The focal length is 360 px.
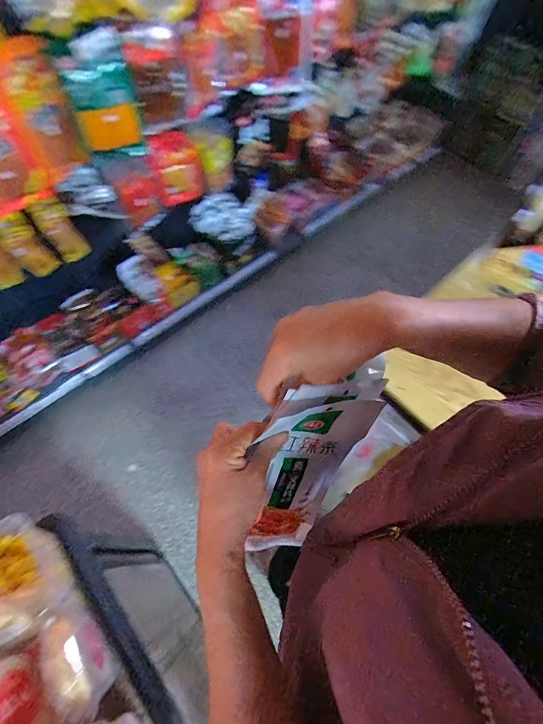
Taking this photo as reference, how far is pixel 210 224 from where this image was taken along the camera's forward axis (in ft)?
5.131

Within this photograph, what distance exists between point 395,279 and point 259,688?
1.835 metres

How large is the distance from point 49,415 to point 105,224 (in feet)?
2.523

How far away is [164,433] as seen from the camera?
152.6cm

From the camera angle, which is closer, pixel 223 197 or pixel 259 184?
pixel 223 197

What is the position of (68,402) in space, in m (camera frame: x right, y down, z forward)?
(-0.816, 0.161, 1.446)

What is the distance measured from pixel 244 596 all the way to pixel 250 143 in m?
1.665

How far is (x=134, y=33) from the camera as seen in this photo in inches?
37.06

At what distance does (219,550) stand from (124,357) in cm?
133.8

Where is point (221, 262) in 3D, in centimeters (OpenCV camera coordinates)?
(-22.3, -44.1, 159.4)

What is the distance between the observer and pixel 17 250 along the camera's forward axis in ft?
3.618

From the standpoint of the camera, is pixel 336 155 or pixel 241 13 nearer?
pixel 241 13

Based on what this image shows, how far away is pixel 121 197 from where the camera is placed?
127.0 centimetres

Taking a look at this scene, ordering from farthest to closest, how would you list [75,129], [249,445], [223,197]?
[223,197] → [75,129] → [249,445]

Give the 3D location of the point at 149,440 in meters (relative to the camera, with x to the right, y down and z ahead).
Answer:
(-0.513, 0.328, 1.509)

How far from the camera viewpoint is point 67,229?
1192 mm

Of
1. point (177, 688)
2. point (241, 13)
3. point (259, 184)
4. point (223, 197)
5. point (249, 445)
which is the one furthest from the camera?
point (259, 184)

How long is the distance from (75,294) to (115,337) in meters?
0.215

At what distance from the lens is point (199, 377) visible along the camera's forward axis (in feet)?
5.244

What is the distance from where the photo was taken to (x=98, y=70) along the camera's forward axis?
3.014 ft

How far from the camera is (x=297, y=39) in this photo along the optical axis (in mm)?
1219

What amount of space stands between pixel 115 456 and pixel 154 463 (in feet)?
0.533
